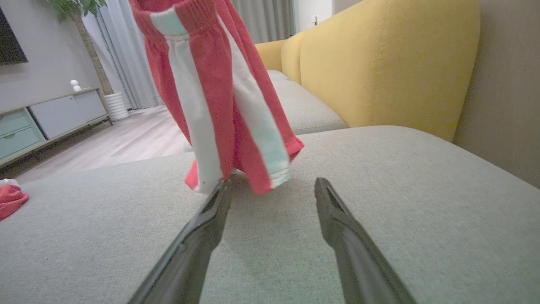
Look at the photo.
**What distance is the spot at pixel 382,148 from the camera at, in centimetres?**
37.2 centimetres.

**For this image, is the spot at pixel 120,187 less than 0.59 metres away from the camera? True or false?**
true

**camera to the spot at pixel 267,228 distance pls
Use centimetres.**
I'd estimate 23.5 centimetres.

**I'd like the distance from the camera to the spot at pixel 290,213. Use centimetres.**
Around 25.0 centimetres.

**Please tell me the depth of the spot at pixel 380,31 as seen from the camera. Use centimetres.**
Roughly 51.4 centimetres.

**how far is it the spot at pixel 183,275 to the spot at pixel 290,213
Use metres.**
I'd say 0.196 metres.

